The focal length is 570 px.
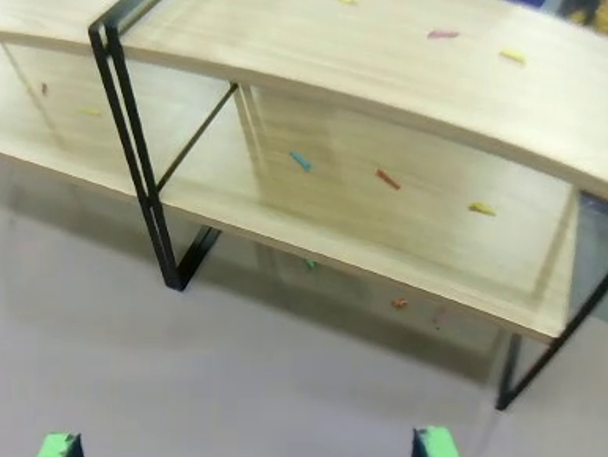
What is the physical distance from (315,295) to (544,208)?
0.280 metres

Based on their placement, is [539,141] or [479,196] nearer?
[539,141]

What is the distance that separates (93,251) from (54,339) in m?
0.131

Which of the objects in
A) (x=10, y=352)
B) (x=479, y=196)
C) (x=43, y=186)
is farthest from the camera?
(x=43, y=186)

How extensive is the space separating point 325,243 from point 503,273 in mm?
167

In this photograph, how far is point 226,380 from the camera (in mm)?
599

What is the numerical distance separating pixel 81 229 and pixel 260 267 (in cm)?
25.0

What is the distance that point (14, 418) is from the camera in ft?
1.829

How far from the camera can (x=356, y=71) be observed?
38.2cm

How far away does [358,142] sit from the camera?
601 millimetres

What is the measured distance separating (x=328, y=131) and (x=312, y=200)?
3.98 inches

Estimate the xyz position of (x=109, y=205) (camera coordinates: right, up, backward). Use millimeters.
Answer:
(-263, 34, -746)

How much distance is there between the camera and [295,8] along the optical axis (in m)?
0.430

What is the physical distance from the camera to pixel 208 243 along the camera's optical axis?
0.712 m

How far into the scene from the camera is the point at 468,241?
0.524m

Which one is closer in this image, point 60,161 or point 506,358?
point 60,161

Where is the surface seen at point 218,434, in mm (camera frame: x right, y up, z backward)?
(-87, -213, -562)

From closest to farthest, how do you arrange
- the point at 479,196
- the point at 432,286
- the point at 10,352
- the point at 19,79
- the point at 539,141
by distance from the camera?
the point at 539,141, the point at 432,286, the point at 479,196, the point at 10,352, the point at 19,79

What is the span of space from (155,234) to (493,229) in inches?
13.47

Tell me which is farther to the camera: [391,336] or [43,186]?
[43,186]

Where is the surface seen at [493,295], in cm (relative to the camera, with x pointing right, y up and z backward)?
(17.0, -5.6, -48.9)

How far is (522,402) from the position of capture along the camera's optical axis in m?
0.592

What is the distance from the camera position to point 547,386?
602 millimetres
